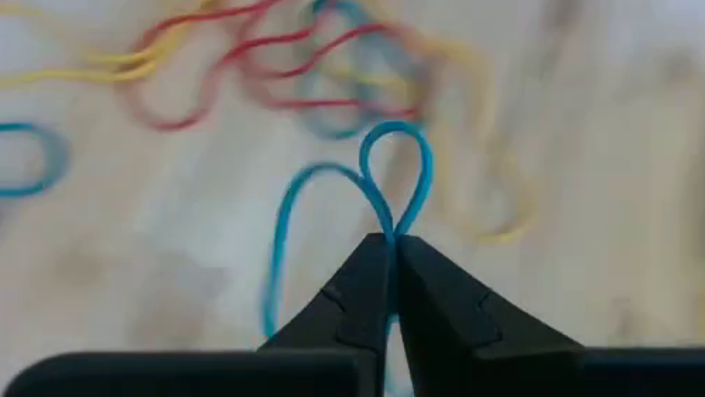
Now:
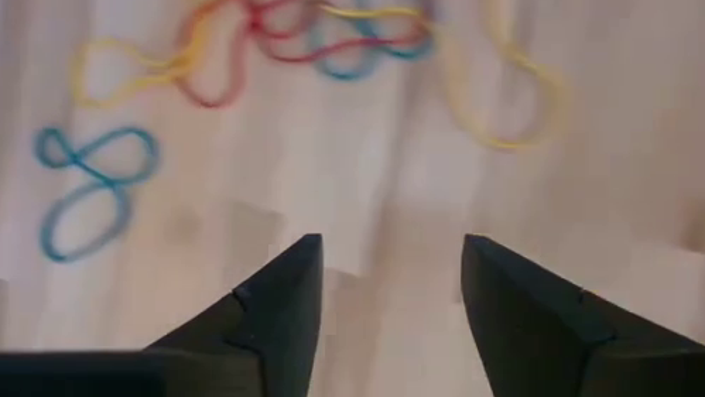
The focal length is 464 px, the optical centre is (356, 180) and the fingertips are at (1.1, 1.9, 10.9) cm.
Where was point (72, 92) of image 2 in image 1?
out of view
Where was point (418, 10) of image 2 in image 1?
[414, 93]
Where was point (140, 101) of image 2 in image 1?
[56, 95]
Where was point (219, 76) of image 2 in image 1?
[179, 96]
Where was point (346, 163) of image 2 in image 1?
[317, 224]
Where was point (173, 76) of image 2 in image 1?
[113, 79]
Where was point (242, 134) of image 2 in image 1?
[191, 168]
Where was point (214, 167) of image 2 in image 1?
[144, 199]
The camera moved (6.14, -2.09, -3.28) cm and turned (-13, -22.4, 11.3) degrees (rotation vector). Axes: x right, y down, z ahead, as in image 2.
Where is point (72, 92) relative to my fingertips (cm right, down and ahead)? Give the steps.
Match in image 1: out of view, so can't triangulate
Estimated depth ≈ 25.5 cm
Right of the camera ≈ -15.8 cm
Down from the camera ≈ -4.9 cm
From the fingertips = (right, down, depth) − fingertips = (-15.8, -4.9, 25.5) − (1.1, 1.9, 10.9) = (-16.9, -6.8, 14.6) cm
Would the fingertips close on that exact spot? no
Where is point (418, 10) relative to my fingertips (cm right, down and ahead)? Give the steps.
Match in image 1: (414, 93)
Lens distortion: small
Corrected for the turn = (414, 93) rotated by (13, 22.4, -11.3) degrees = (596, -77)
Disparity in x = 596 − 418 = 178 px
Pixels from centre = 596 − 356 = 240 px
Depth = (focal length × move right − pixels from centre × move ahead) / disparity = (464 × 6.14 − 240 × (-3.28)) / 178 = (2848.96 − (-787.2)) / 178 = 3636.16 / 178 = 20.4 cm
Right of the camera = (x − centre x) × depth / focal length = (418 − 356) × 20.4 / 464 = 2.7 cm
Down from the camera = (y − centre y) × depth / focal length = (10 − 180) × 20.4 / 464 = -7.5 cm
From the fingertips = (right, down, depth) − fingertips = (2.7, -7.5, 20.4) − (1.1, 1.9, 10.9) = (1.6, -9.4, 9.5) cm
Would the fingertips close on that exact spot? no
